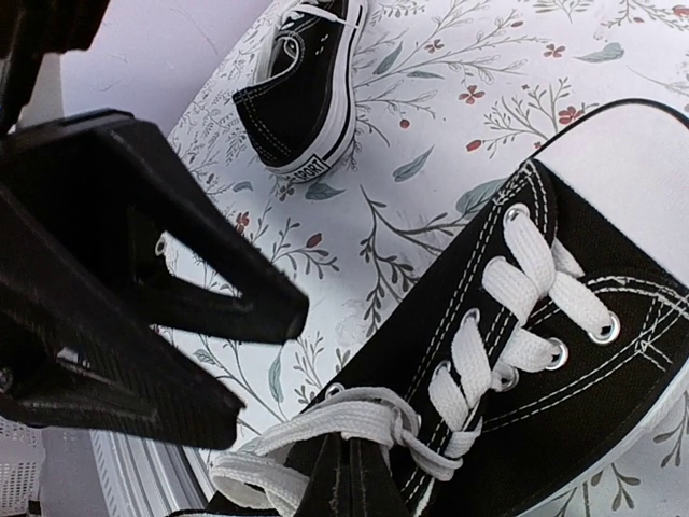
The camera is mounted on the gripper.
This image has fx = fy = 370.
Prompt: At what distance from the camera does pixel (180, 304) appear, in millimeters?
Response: 103 millimeters

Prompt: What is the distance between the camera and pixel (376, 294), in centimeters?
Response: 16.7 centimeters

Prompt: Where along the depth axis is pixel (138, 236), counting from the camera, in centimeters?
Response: 9.9 centimeters

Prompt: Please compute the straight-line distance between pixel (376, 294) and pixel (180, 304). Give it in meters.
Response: 0.091 meters

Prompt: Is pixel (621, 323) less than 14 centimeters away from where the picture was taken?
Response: Yes

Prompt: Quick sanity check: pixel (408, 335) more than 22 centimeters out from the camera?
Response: No

